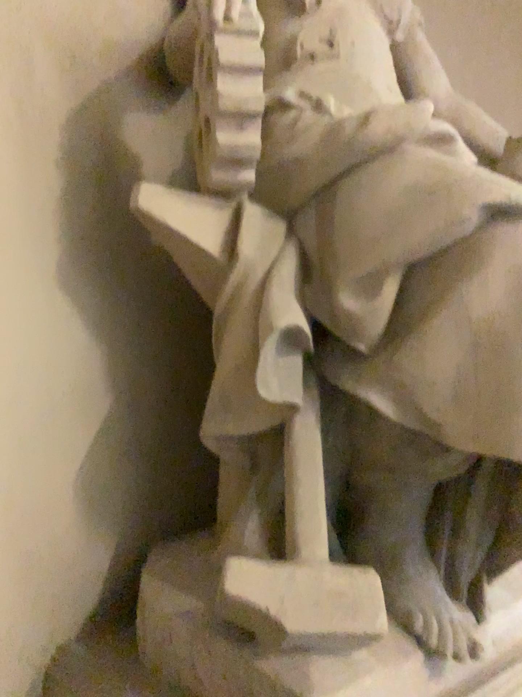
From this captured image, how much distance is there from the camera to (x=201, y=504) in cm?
226

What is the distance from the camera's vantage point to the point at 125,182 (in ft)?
6.56

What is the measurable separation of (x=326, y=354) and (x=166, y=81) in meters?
1.28

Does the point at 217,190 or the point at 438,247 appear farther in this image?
the point at 217,190

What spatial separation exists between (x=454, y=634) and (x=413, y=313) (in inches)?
30.8

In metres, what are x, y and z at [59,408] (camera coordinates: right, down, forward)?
(-0.59, 0.18, 1.70)

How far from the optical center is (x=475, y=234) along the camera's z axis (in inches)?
52.6

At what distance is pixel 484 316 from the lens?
130cm

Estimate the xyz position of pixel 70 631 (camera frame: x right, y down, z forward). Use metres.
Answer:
(-0.57, 0.84, 1.73)

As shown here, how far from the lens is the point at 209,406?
163cm

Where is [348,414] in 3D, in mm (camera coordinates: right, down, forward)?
(244, 191, 1663)

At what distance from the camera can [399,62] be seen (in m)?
2.33

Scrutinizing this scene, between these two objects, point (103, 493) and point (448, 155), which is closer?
point (448, 155)

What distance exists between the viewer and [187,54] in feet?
6.22

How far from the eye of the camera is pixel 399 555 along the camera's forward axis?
5.04 feet

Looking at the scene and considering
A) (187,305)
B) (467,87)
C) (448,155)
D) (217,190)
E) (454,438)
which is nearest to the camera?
(454,438)

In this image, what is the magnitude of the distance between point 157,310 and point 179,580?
3.14ft

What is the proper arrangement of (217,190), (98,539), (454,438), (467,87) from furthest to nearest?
1. (467,87)
2. (98,539)
3. (217,190)
4. (454,438)

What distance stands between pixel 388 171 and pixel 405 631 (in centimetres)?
115

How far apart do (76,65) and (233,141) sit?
680 millimetres

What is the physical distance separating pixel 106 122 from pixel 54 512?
1.23m

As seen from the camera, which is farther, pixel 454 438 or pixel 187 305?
pixel 187 305

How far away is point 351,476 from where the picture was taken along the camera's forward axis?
5.49 ft
